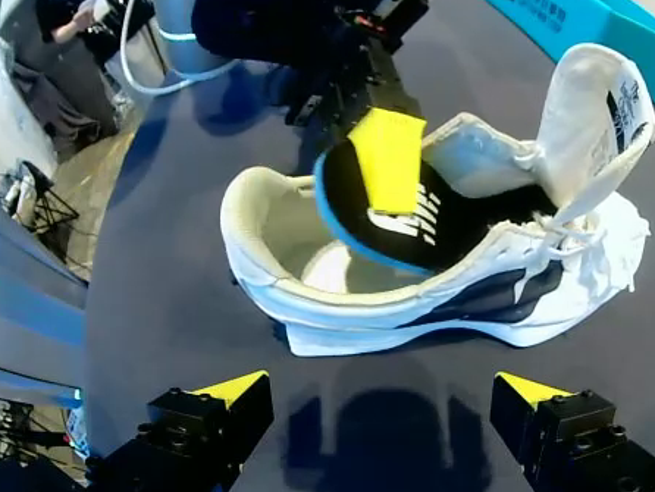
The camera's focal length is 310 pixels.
Prompt: From where the camera sits, does the spot at pixel (179, 226) lie nearer than the spot at pixel (461, 463)?
Response: no

Prompt: How far into the scene is the spot at pixel (331, 325), counting from the camera? Use centimetres. Round it.
Response: 15 centimetres

Prompt: How far off is the spot at pixel (614, 322) from whoever took this picture? Use centimetres. Round it.
Response: 16 centimetres

Prompt: how far away is the spot at pixel (263, 338) from the camera in this shot
Use centimetres. Round it.
Response: 21 centimetres

Prompt: In this photo, does the spot at pixel (300, 102) lie less than 8 centimetres from the point the shot was taken from?
Response: no

Prompt: Find the depth of the spot at pixel (329, 381). Use centimetres. Round it.
Response: 19 centimetres

